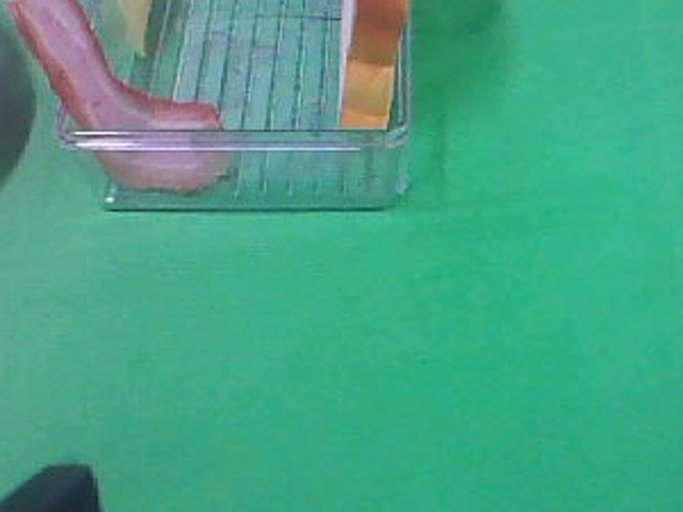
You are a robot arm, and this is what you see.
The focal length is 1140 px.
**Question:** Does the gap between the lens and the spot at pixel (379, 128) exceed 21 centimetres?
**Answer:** yes

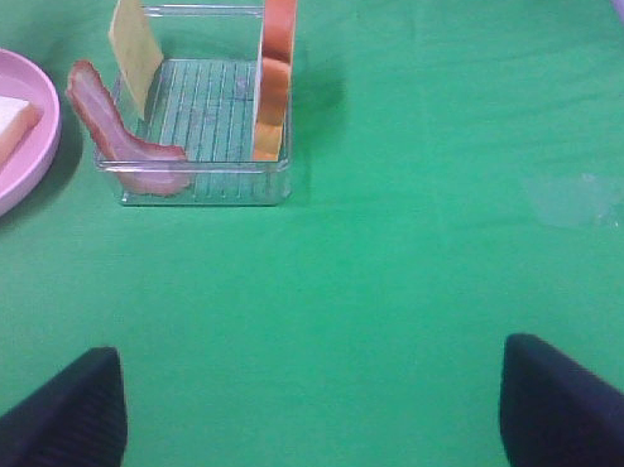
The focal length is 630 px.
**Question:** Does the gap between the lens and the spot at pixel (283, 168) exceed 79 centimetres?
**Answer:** no

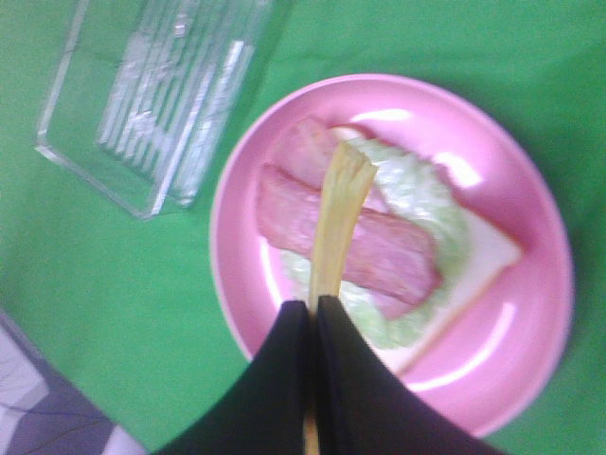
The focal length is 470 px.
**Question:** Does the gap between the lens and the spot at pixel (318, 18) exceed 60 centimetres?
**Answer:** no

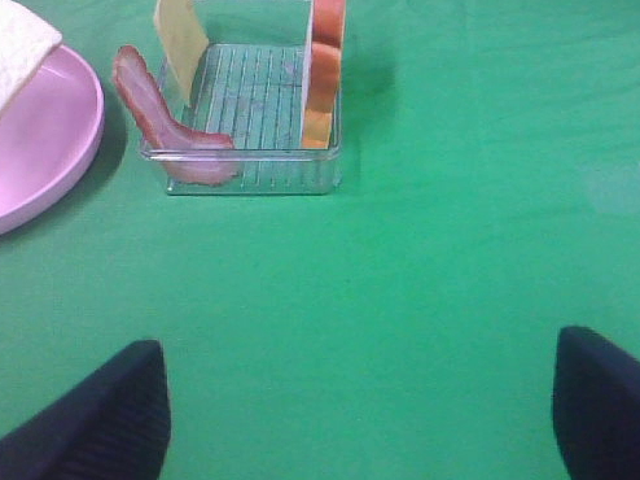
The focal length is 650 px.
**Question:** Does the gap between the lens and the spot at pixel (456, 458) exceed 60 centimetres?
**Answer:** no

